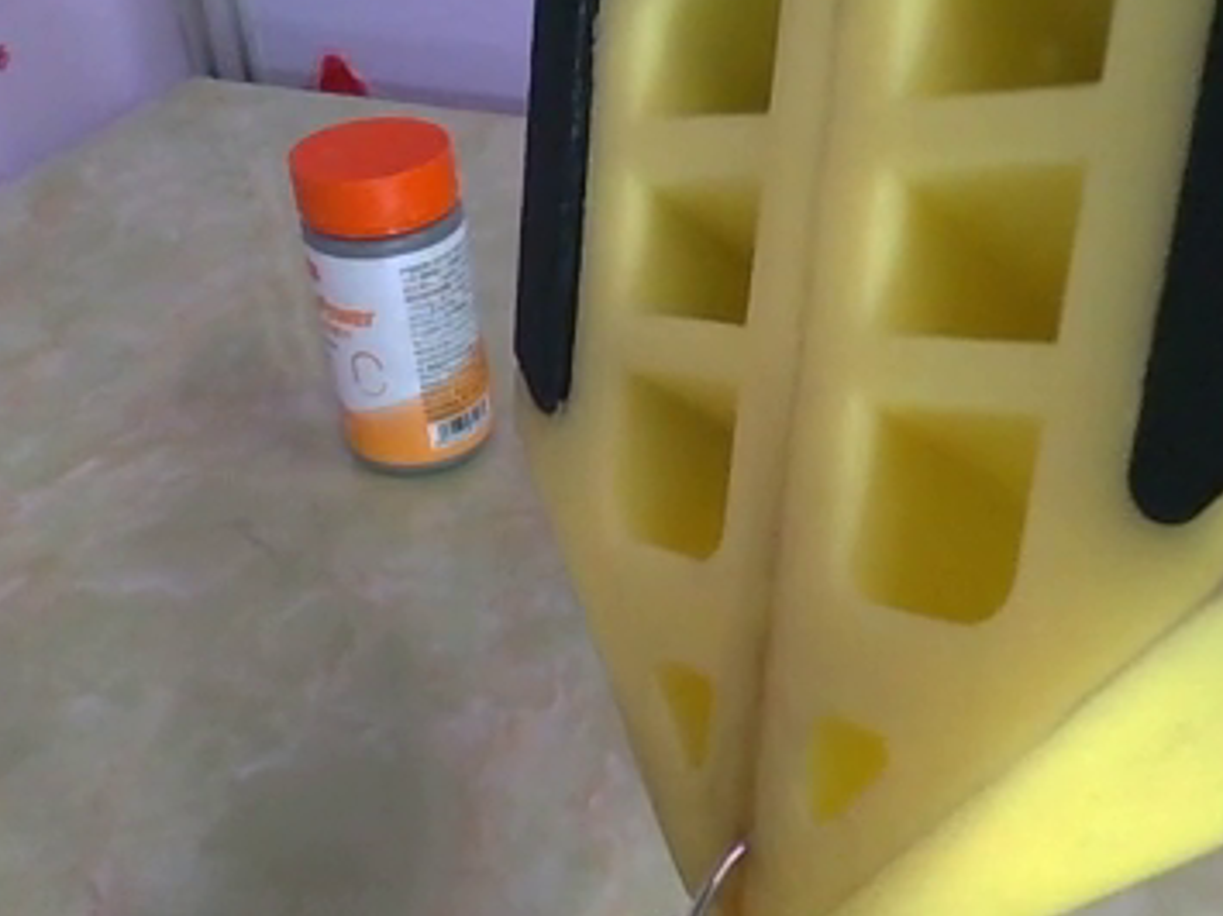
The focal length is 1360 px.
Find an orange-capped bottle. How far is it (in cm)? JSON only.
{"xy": [391, 294], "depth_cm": 43.1}
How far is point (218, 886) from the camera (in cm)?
34.8
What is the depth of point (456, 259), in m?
0.440
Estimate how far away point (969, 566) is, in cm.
7.3
